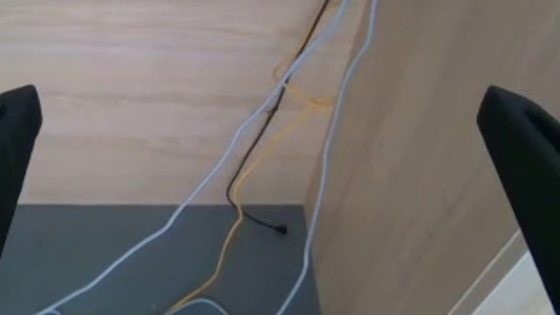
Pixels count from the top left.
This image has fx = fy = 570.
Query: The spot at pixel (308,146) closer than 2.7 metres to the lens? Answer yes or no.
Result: Yes
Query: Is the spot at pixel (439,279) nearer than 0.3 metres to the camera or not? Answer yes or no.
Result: No
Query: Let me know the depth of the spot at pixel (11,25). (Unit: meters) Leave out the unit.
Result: 0.836
